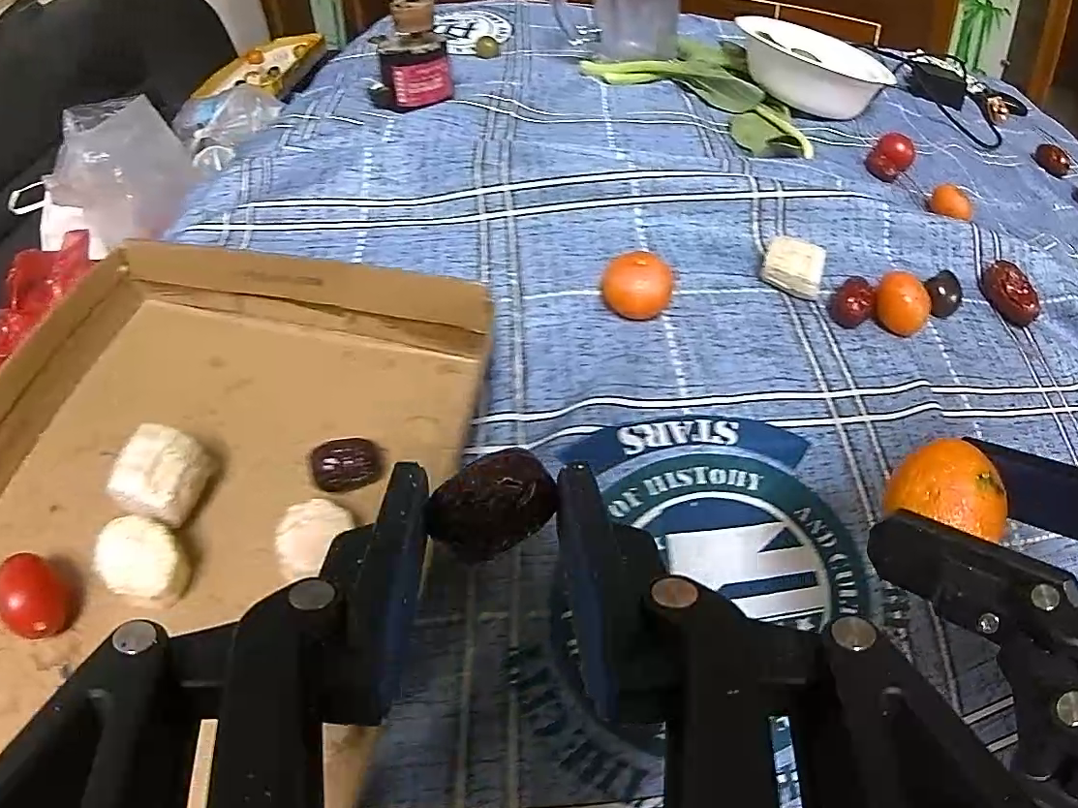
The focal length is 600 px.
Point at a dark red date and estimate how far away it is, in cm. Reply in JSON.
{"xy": [492, 501], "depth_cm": 11.3}
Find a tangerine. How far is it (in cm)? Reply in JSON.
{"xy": [945, 490], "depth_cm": 10.3}
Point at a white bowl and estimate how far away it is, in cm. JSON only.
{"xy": [815, 65], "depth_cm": 38.0}
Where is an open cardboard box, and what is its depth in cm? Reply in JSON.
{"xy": [300, 291], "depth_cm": 26.1}
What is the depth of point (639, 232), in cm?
32.7
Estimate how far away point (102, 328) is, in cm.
26.0
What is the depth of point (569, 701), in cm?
15.7
